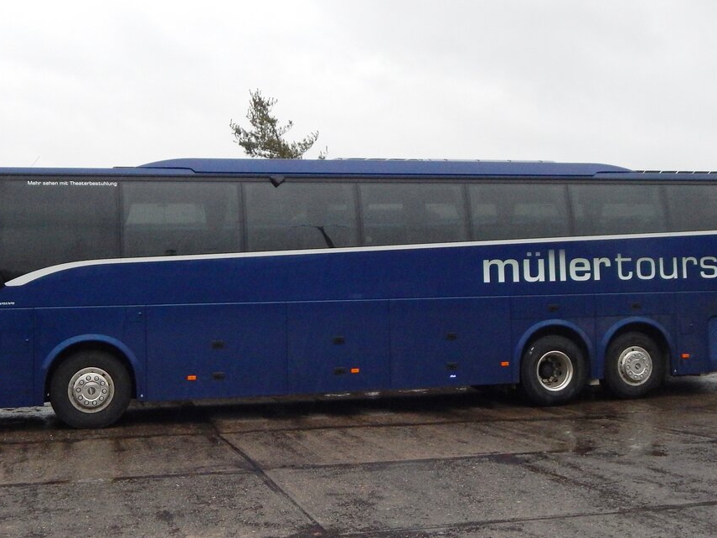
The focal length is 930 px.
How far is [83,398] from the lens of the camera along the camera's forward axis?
11789 mm

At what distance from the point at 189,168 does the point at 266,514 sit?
239 inches

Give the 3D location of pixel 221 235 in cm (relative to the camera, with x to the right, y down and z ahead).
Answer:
(-181, -44, 1224)

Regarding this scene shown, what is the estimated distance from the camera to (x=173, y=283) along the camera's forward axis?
39.5 ft

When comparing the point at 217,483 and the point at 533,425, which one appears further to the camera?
the point at 533,425

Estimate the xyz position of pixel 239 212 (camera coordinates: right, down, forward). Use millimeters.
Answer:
(-1588, -752, 12331)

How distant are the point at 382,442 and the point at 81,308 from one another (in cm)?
414

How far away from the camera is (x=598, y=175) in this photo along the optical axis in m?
14.1

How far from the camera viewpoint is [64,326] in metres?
11.6

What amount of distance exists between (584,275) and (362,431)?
4355mm

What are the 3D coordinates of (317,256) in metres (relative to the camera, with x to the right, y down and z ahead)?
(-0.55, -0.17, 12.65)

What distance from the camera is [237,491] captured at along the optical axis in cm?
832

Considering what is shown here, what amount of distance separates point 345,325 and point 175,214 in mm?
2768

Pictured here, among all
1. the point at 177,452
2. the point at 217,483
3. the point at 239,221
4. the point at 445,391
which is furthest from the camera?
the point at 445,391

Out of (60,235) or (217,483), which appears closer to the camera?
(217,483)

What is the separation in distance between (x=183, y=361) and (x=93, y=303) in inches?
54.3

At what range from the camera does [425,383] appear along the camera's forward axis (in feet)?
43.3

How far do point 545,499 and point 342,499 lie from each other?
1709 millimetres

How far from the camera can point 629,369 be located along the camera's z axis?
14310 millimetres

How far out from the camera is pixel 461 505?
7765 mm

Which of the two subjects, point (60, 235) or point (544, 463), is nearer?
point (544, 463)

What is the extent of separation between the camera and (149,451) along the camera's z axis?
410 inches

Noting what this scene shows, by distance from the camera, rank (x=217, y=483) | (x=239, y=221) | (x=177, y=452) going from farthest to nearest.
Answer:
(x=239, y=221), (x=177, y=452), (x=217, y=483)
